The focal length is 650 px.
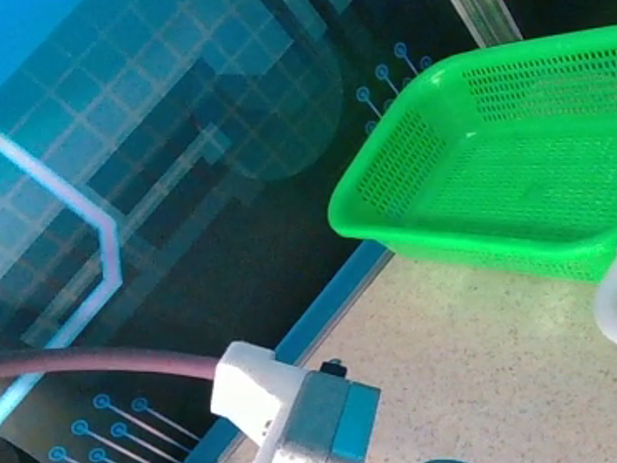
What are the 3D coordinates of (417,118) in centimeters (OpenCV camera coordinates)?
(13.1, -13.5, 78.5)

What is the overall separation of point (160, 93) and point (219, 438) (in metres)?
0.397

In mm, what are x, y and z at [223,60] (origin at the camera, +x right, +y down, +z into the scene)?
(-88, -177, 706)

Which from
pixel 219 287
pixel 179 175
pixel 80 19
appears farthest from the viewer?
pixel 219 287

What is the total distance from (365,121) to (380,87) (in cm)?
4.5

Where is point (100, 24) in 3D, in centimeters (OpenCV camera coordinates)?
(-19.4, -19.4, 64.7)

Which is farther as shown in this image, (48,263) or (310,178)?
(310,178)

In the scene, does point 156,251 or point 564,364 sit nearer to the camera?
point 564,364

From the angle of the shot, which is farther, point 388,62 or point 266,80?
point 388,62

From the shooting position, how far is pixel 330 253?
826 mm

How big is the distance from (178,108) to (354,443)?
579 mm

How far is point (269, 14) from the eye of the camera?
71.8cm

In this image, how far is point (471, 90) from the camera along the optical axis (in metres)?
0.770

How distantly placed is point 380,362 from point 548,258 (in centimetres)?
23.9

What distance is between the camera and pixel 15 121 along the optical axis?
24.85 inches

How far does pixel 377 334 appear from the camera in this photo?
69.5 centimetres

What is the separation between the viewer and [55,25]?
0.630 metres

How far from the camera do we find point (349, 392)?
0.183m

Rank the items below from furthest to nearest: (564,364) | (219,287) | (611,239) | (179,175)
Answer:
(219,287)
(179,175)
(564,364)
(611,239)

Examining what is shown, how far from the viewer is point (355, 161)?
0.760m

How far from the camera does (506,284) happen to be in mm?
621

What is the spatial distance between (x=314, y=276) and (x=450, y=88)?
11.08 inches

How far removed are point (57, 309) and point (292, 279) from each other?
10.60 inches
